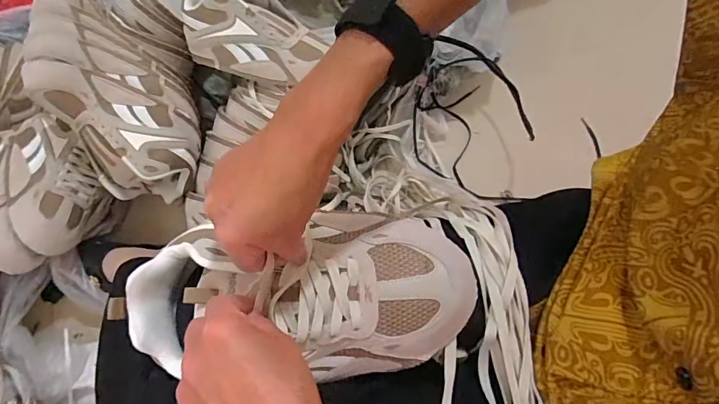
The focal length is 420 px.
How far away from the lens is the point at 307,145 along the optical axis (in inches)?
9.14

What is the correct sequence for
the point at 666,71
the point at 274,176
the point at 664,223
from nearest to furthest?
1. the point at 274,176
2. the point at 664,223
3. the point at 666,71

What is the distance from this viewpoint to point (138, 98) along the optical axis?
535 millimetres

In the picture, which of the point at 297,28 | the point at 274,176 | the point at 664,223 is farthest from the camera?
the point at 297,28

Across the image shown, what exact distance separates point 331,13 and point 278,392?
2.188ft

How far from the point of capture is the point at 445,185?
719 millimetres

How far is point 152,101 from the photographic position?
1.771ft

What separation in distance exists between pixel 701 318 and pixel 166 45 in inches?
25.74

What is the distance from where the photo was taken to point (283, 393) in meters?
0.20

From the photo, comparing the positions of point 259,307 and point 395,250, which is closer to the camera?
point 259,307

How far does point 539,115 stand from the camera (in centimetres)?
88.8

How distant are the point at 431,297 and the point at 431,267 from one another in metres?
0.02

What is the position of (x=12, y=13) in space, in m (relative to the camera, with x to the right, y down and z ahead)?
(-0.597, -0.323, 0.671)

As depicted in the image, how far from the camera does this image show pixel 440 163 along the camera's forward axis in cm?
76.2

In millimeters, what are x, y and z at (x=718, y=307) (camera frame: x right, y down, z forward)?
(199, 58, 252)

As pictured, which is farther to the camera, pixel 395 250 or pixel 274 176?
pixel 395 250

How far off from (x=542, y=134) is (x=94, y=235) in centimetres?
82.7

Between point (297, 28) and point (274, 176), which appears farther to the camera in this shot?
point (297, 28)

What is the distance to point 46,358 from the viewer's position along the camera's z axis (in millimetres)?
582

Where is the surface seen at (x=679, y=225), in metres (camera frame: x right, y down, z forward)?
(0.195, 0.014, 0.273)

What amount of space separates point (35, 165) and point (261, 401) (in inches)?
21.95

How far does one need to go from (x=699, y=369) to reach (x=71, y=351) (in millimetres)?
720

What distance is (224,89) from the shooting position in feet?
2.31
